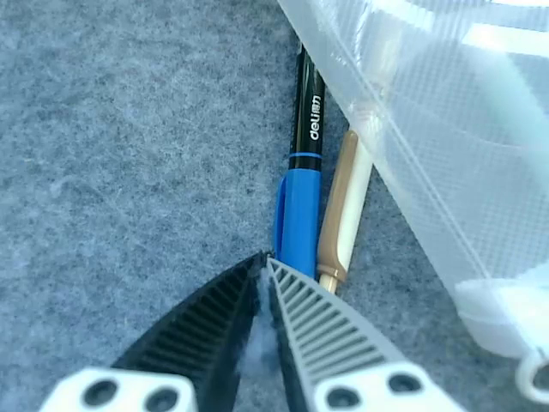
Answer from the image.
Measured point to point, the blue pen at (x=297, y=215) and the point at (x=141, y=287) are 6.2 centimeters apart.
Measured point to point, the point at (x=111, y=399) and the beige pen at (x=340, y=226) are 8.1 centimeters apart.
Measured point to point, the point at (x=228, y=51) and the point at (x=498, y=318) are 12.2 centimeters apart.
